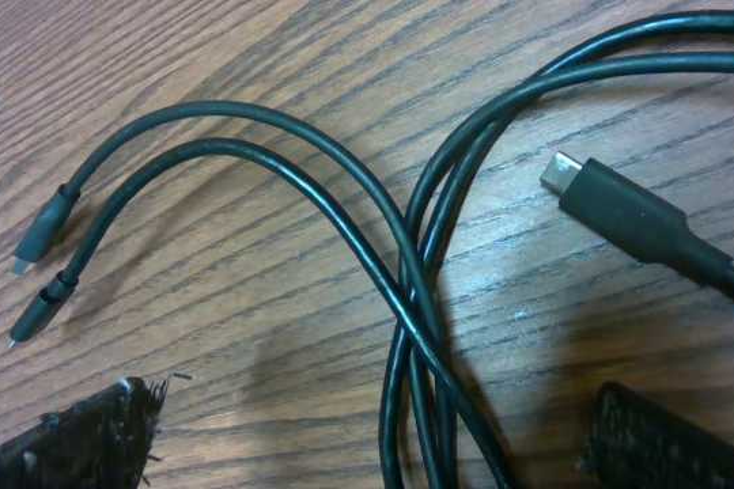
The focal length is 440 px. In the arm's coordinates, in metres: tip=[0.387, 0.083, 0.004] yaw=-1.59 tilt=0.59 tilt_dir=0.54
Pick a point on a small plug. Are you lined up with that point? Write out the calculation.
Small plug: pixel (48, 223)
Going straight down, the gripper lands at: (398, 389)
Offset right in the picture ≈ -0.125 m
Offset up in the picture ≈ 0.044 m
Picture right, in the arm's axes = (cos(yaw), sin(yaw)) = (cos(-1.59), sin(-1.59)) = (-0.019, -1.000)
Picture up, in the arm's axes = (-sin(yaw), cos(yaw)) = (1.000, -0.019)
Move = offset right * picture right + offset up * picture up = -0.125 * (-0.019, -1.000) + 0.044 * (1.000, -0.019) = (0.046, 0.124) m
Goal = tip + move = (0.387, 0.083) + (0.046, 0.124) = (0.433, 0.207) m
Length of the move = sqrt(0.046^2 + 0.124^2) = 0.132 m
Lined up (within 0.02 m)? 0.132 >= 0.02, so no
